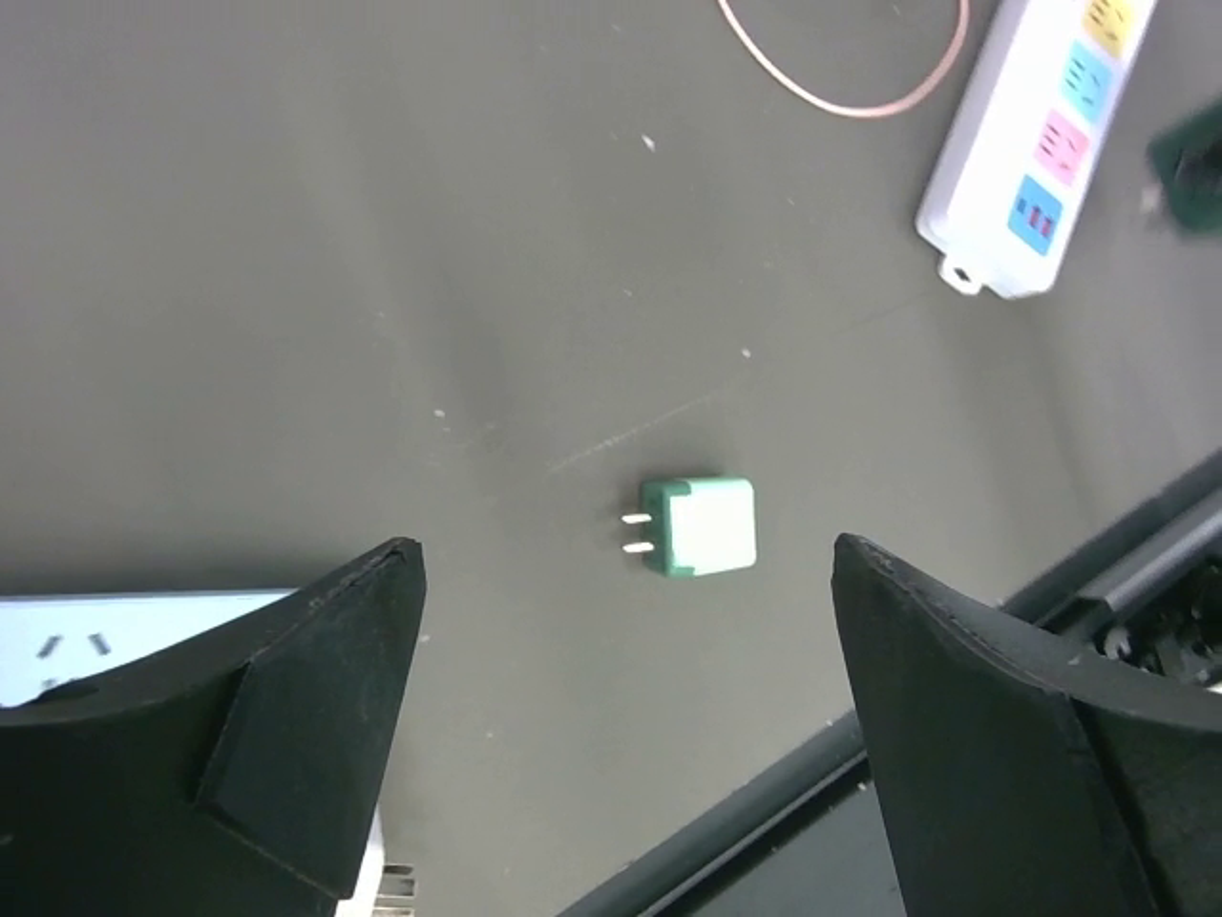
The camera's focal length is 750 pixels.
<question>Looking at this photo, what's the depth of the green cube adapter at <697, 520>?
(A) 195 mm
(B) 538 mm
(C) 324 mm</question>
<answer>(C)</answer>
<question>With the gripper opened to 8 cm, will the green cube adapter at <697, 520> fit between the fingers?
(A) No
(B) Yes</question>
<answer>(B)</answer>
